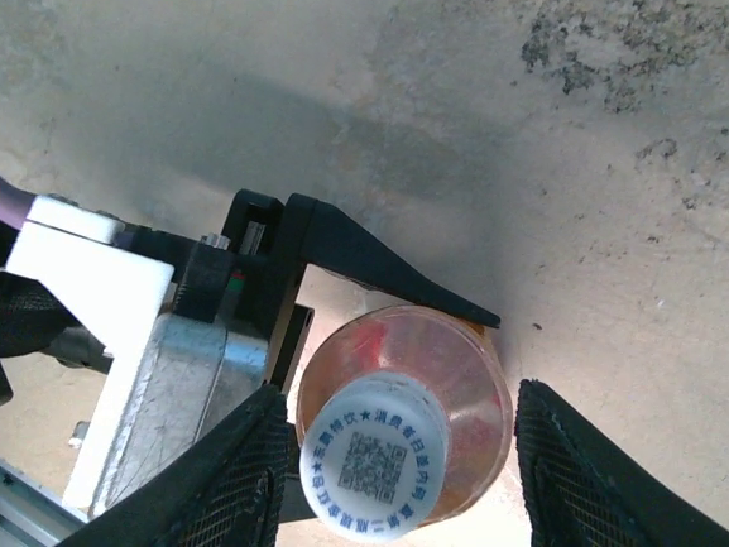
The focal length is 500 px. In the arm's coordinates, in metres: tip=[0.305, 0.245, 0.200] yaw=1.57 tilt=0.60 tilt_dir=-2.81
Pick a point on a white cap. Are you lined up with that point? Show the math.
White cap: at (377, 442)
Where the gripper would land, going straight down: (408, 404)
Error right in the picture ≈ -0.006 m
Error up in the picture ≈ -0.008 m
Picture right, in the arm's axes = (cos(yaw), sin(yaw)) = (cos(1.57), sin(1.57)) = (0.001, 1.000)
Picture up, in the arm's axes = (-sin(yaw), cos(yaw)) = (-1.000, 0.001)
Move = error right × picture right + error up × picture up = -0.006 × (0.001, 1.000) + (-0.008) × (-1.000, 0.001) = (0.008, -0.006) m
Goal = tip + move = (0.305, 0.245) + (0.008, -0.006) = (0.313, 0.239) m
Distance to move = √(0.008² + (-0.006)²) = 0.010 m
Lined up (within 0.02 m)? 0.010 < 0.02, so yes
